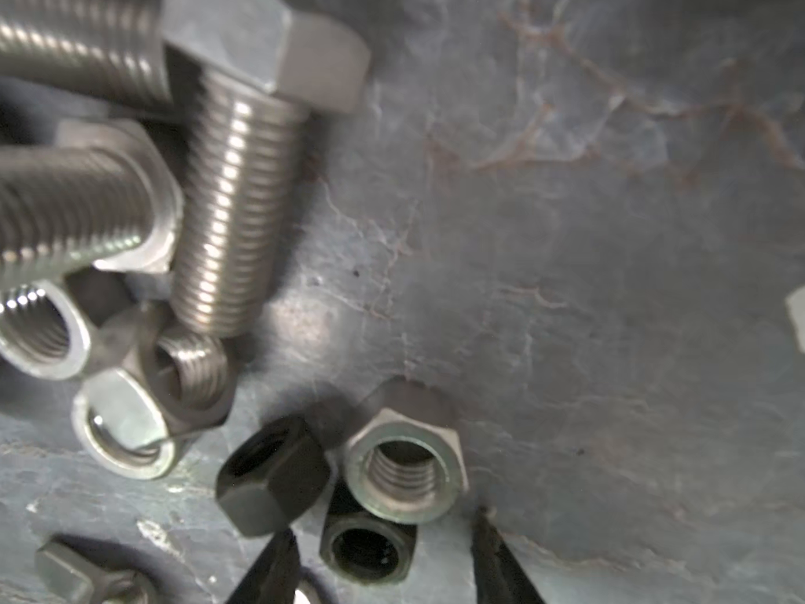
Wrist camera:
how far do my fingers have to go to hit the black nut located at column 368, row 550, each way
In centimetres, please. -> 0.2 centimetres left, 0.2 centimetres up, 0.1 centimetres back
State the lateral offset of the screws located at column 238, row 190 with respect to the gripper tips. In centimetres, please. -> 1.9 centimetres left
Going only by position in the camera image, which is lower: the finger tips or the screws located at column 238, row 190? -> the finger tips
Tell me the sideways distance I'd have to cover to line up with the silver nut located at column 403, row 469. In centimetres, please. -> 0.6 centimetres right
